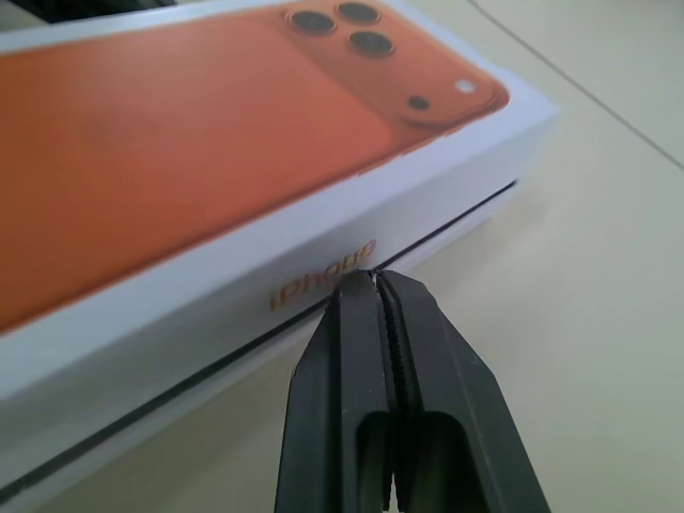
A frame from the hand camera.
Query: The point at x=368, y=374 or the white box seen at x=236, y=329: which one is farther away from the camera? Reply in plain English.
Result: Looks like the white box seen at x=236, y=329.
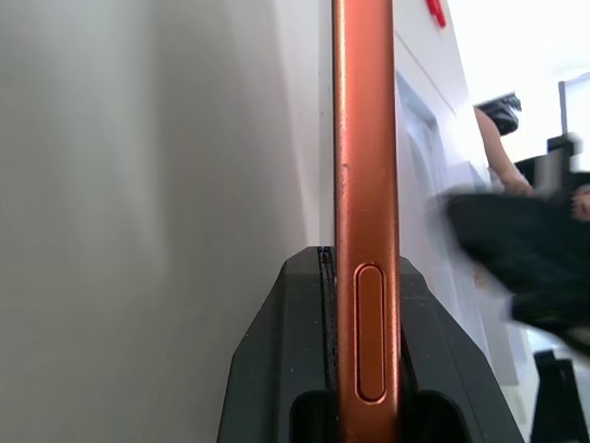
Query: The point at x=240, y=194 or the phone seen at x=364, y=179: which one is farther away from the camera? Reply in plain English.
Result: Looks like the point at x=240, y=194.
